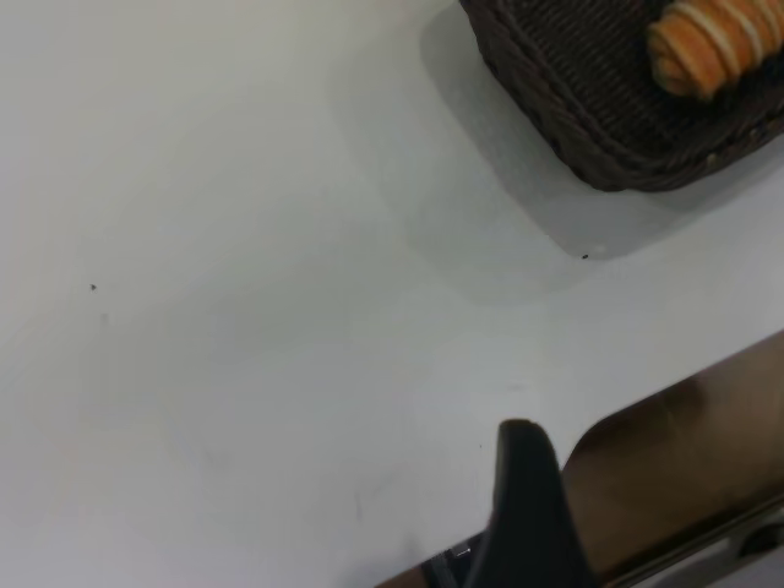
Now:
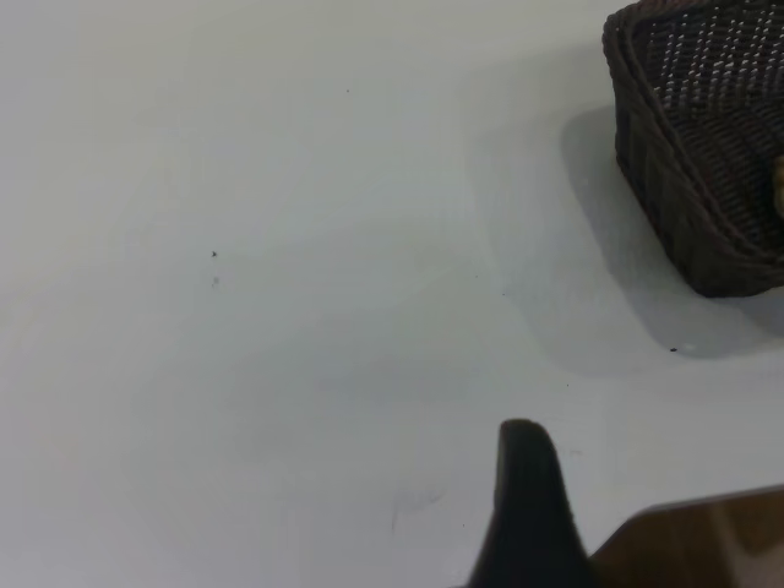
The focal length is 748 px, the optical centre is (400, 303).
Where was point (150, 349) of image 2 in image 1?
[60, 406]
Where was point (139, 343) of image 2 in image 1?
[47, 403]
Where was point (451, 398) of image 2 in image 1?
[382, 369]
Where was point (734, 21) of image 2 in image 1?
out of view
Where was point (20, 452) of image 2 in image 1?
out of view
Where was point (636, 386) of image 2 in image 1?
[557, 304]
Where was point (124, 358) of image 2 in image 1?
[37, 423]
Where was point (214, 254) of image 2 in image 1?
[93, 286]
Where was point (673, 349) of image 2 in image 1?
[584, 256]
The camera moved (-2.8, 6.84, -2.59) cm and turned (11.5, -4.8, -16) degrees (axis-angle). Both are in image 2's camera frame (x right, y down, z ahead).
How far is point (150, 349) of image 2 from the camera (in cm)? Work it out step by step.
Same point in image 1: (60, 406)
Lens distortion: small
With the camera's turn undone = (60, 406) rotated by (-11.5, 4.8, 16) degrees = (86, 465)
Parallax in y = 465 − 349 = 116 px
Pixels from centre = 465 − 303 = 162 px
Depth = (focal length × move down − pixels from centre × move ahead) ÷ parallax = (748 × 6.84 − 162 × (-2.59)) ÷ 116 = (5116.32 − (-419.58)) ÷ 116 = 5535.9 ÷ 116 = 47.7 cm
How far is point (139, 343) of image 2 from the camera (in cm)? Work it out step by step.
Same point in image 1: (47, 403)
Lens distortion: small
With the camera's turn undone = (47, 403) rotated by (-11.5, 4.8, 16) degrees = (75, 459)
Parallax in y = 459 − 343 = 116 px
Pixels from centre = 459 − 303 = 156 px
Depth = (focal length × move down − pixels from centre × move ahead) ÷ parallax = (748 × 6.84 − 156 × (-2.59)) ÷ 116 = (5116.32 − (-404.04)) ÷ 116 = 5520.36 ÷ 116 = 47.6 cm
